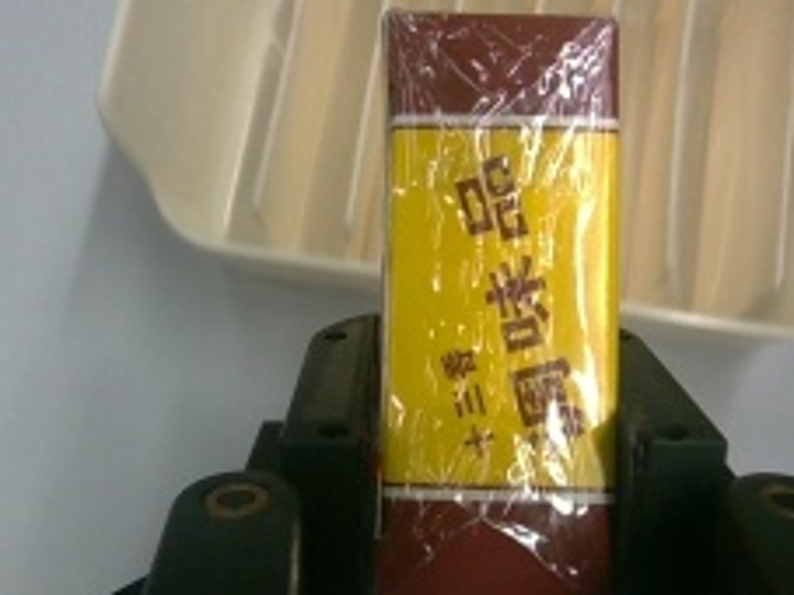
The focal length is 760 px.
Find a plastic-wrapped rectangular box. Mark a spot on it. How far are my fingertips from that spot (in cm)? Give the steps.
Where the fingertips would meet: at (463, 408), depth ~ 11.4 cm
Plastic-wrapped rectangular box: at (498, 274), depth ~ 8.4 cm
Ahead = object depth - fingertip depth = 8.4 - 11.4 = -3.0 cm
Right of the fingertips ~ 0.1 cm
Down from the fingertips ~ -1.7 cm
Straight-line distance = sqrt(ahead**2 + right**2 + down**2) = sqrt((-3.0)**2 + 0.1**2 + (-1.7)**2) = 3.4 cm
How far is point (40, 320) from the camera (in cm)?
29.1
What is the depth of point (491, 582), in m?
0.08
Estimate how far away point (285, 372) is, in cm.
28.4
